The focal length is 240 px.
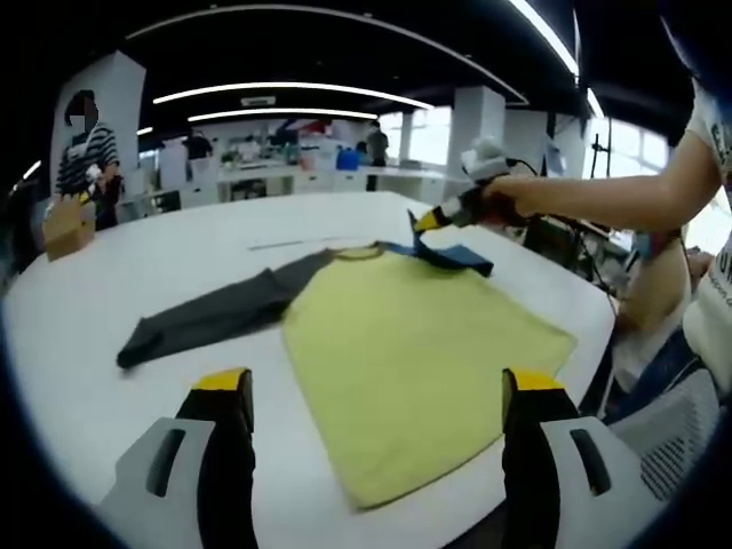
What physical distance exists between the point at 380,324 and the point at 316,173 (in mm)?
2316

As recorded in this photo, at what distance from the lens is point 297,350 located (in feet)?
0.820

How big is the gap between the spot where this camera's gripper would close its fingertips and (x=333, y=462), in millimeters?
106

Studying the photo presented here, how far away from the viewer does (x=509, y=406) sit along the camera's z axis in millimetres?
76

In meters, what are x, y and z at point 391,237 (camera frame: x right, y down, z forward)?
(0.040, -0.082, 0.607)

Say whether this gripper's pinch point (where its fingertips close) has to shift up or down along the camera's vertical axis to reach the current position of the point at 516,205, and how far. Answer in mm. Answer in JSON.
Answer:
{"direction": "up", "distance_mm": 144}

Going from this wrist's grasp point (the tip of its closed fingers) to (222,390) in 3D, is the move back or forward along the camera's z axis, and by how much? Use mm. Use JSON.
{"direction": "back", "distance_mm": 49}

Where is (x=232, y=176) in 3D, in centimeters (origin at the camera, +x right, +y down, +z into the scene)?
(-145.7, -95.0, 203.2)

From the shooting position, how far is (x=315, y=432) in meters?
0.166

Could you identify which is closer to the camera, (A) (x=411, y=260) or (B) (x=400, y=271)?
(B) (x=400, y=271)

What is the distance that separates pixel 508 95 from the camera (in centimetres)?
338.6

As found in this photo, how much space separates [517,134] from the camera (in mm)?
3738

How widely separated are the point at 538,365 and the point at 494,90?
5212mm

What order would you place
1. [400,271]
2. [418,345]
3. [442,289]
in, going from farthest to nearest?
[400,271], [442,289], [418,345]

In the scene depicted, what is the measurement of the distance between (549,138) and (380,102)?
6223 millimetres

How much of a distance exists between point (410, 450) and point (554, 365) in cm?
22.1

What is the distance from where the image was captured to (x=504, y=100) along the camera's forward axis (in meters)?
3.498

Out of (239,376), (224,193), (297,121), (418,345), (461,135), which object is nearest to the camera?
(239,376)

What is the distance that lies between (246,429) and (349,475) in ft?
0.398

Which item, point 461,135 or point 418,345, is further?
point 461,135

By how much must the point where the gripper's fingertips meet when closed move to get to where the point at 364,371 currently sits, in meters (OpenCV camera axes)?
(-0.009, 0.054, 0.111)

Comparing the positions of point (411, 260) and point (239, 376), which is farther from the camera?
point (411, 260)

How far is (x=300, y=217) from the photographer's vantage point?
71.0 cm

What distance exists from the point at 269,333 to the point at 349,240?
337mm

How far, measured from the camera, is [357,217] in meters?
0.753

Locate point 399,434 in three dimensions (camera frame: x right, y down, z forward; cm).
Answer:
(2.0, 13.9, 17.2)

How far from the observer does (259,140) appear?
4821 mm
